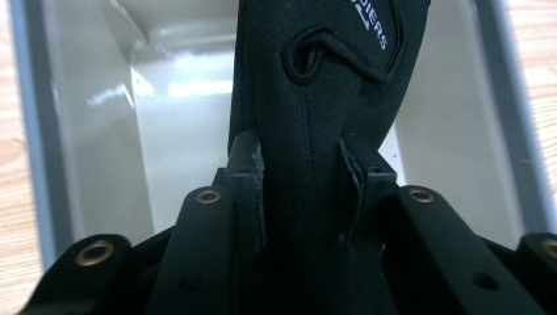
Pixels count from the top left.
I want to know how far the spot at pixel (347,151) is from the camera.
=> 9.0 cm
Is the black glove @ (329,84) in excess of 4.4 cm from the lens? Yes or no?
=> yes
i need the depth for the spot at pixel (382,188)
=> 7.8 cm
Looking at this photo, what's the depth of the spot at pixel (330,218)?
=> 9.4 cm
